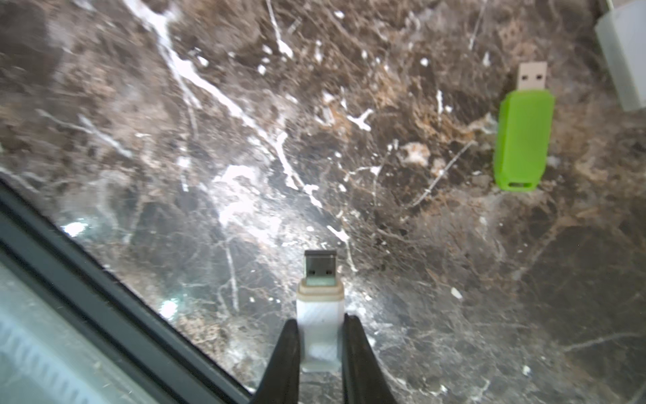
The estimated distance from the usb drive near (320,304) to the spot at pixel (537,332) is 13 cm.
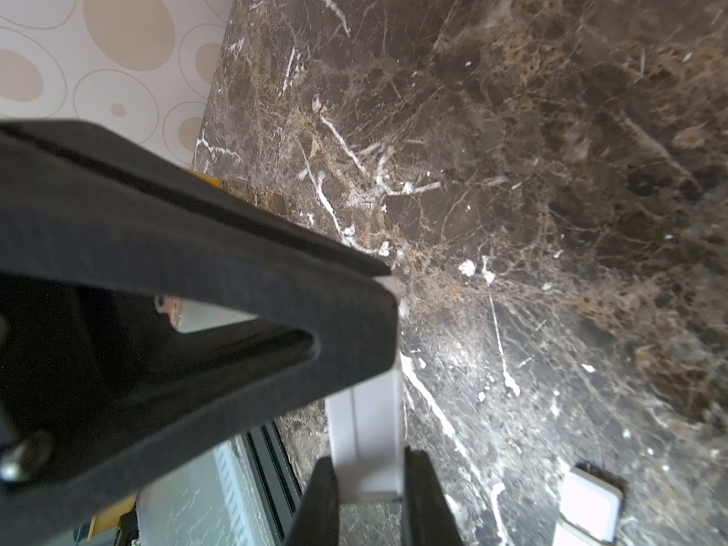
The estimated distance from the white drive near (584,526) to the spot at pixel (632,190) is 12 cm.
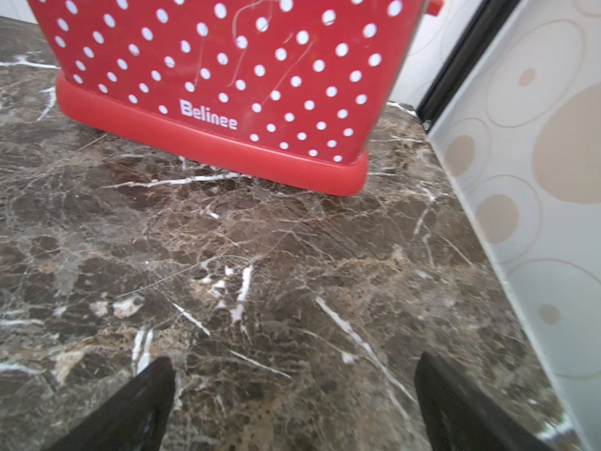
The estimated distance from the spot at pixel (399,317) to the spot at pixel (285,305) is 9 cm.
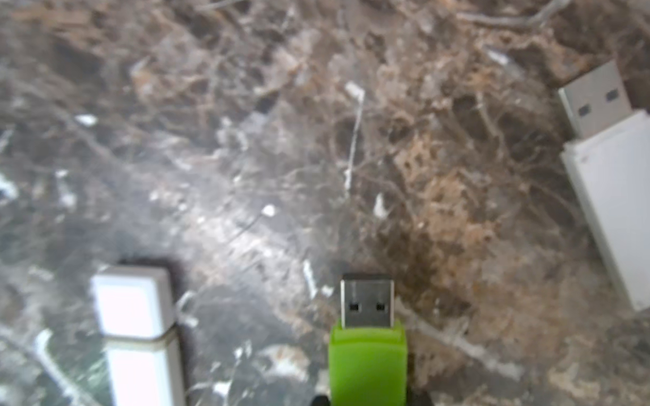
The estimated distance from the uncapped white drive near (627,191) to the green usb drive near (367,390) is 7 cm.
